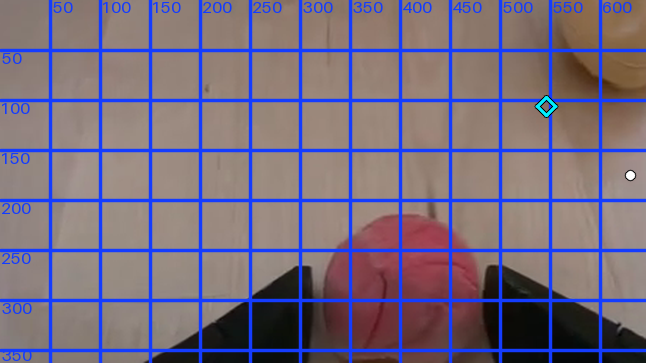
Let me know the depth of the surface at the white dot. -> 12.2 cm
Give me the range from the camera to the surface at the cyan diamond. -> 13.5 cm
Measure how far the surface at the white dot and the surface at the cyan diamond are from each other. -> 3.0 cm
